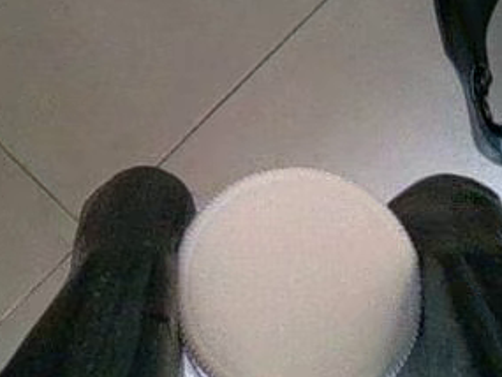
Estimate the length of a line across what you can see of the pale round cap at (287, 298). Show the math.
Actual size ≈ 2.6 cm
Endpoints: (180, 298), (418, 298)
Apparent size = 418 - 180 = 238 px
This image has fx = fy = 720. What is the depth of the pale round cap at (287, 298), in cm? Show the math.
Depth = focal length × actual size / apparent size = 720 × 2.6 / 238 = 7.9 cm
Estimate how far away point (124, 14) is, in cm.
62.2
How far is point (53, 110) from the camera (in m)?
0.657
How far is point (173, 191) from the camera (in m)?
0.092
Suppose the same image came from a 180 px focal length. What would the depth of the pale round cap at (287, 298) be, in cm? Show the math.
Depth = focal length × actual size / apparent size = 180 × 2.6 / 238 = 2.0 cm
